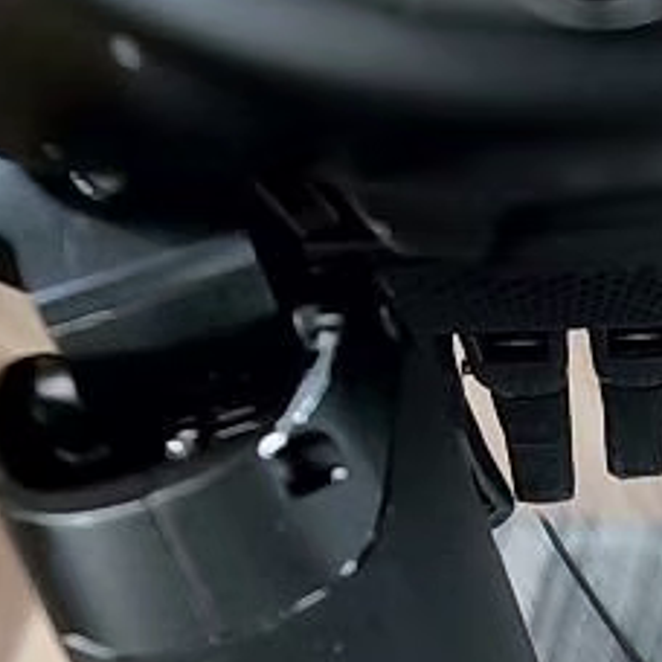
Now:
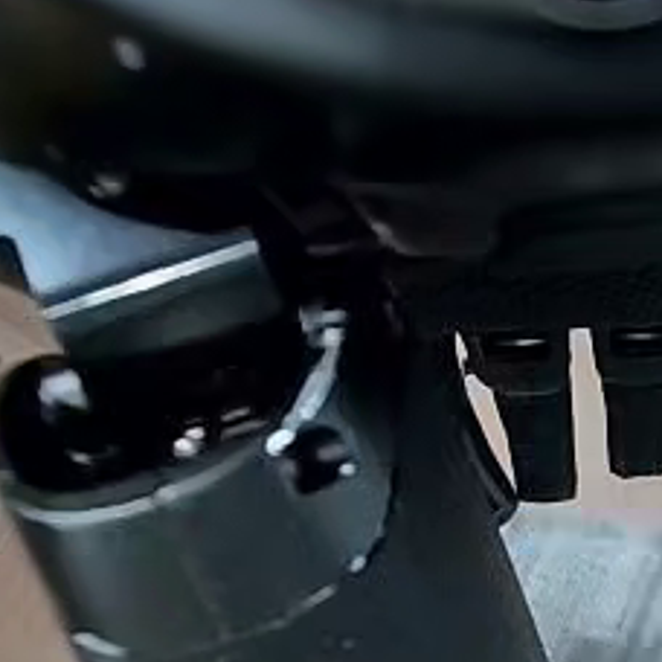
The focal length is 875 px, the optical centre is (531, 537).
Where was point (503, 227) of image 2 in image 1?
on the gripper
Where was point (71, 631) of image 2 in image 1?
on the gripper
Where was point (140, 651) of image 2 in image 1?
on the gripper
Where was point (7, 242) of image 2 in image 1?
on the gripper
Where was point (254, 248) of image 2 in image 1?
on the gripper
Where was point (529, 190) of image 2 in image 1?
on the gripper
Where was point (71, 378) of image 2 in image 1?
on the gripper
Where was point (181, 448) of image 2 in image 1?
on the gripper
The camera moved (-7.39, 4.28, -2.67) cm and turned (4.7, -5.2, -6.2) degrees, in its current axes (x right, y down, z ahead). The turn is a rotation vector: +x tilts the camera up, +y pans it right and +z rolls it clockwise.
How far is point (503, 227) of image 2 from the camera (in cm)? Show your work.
In image 1: it moves with the camera, so can't triangulate
Depth by eye ≈ 6.0 cm
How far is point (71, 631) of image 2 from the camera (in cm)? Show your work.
In image 1: it moves with the camera, so can't triangulate
Depth by eye ≈ 6.6 cm
